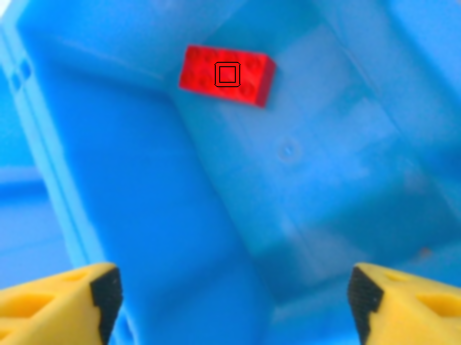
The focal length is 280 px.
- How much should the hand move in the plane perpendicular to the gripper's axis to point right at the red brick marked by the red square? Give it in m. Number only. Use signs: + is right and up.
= (-0.005, 0.048)
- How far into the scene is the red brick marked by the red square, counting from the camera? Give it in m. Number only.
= 0.188
